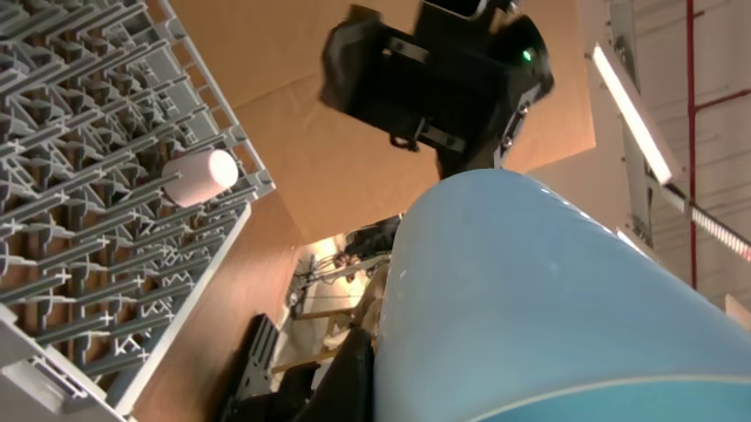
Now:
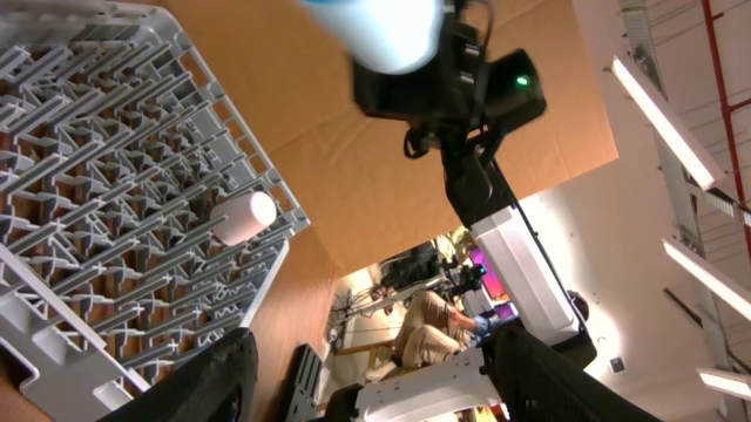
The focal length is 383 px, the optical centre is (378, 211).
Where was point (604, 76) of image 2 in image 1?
[586, 63]
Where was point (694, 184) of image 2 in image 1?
[652, 177]
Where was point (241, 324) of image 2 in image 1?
[191, 294]
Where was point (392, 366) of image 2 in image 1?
[349, 333]
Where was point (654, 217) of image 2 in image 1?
[612, 206]
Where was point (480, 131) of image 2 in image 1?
moved
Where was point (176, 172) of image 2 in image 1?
[124, 119]
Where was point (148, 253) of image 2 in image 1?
[84, 210]
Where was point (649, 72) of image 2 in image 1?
[627, 63]
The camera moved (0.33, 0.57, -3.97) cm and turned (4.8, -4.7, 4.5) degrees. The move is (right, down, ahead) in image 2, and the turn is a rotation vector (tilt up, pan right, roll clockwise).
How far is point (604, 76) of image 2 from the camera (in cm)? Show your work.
Match in image 1: (586, 63)
Lens distortion: small
With the camera's turn undone = (586, 63) rotated by (-4.8, 4.7, -4.5) degrees = (610, 76)
Disparity in x = 610 - 604 = 6 px, too small to triangulate
Depth ~ 315.3 cm
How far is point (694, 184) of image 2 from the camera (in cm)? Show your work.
Match in image 1: (652, 177)
Lens distortion: small
With the camera's turn undone = (652, 177) rotated by (-4.8, 4.7, -4.5) degrees = (698, 184)
Disparity in x = 698 - 694 = 4 px, too small to triangulate
Depth ~ 315.2 cm
